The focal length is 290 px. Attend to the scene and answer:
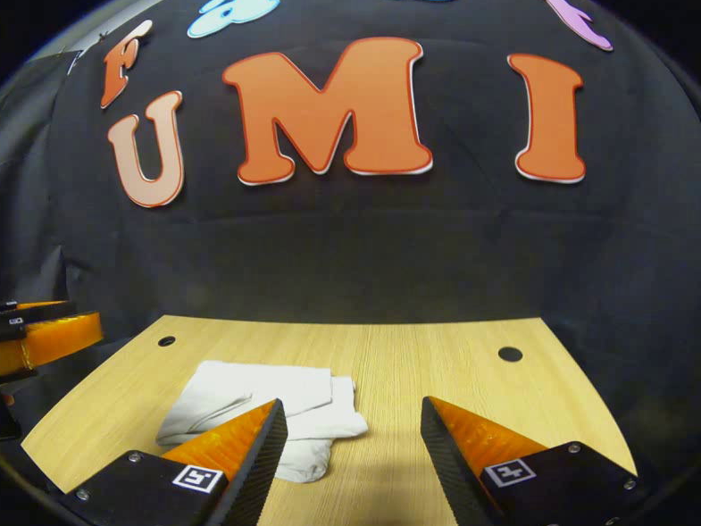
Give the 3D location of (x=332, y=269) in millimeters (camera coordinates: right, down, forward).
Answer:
(-39, 15, 627)

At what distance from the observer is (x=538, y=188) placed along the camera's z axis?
468mm

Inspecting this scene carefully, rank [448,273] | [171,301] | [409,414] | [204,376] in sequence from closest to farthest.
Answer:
1. [409,414]
2. [204,376]
3. [448,273]
4. [171,301]

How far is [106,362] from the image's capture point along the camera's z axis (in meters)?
0.516

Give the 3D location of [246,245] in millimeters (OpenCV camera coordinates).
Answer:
(-236, -49, 624)

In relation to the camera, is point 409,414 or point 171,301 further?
point 171,301

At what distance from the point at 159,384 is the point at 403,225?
25.37 inches

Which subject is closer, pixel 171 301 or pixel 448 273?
pixel 448 273

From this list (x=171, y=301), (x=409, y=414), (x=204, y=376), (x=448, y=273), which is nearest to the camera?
(x=409, y=414)

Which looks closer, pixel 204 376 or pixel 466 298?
pixel 204 376

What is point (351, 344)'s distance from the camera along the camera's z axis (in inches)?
23.94

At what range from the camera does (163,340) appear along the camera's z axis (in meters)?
0.641

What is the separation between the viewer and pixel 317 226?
58.2 cm

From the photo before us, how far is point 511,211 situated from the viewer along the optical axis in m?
0.505

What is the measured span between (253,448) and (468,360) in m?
0.522

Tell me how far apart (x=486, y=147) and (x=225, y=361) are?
2.396ft

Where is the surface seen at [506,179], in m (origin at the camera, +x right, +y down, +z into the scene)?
(0.301, -0.187, 0.475)

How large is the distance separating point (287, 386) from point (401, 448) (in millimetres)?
236

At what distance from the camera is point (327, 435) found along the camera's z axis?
0.334 m

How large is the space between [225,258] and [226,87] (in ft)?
1.494

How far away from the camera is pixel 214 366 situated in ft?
1.681

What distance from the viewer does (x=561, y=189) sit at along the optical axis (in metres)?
0.456

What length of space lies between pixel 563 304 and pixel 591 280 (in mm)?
109
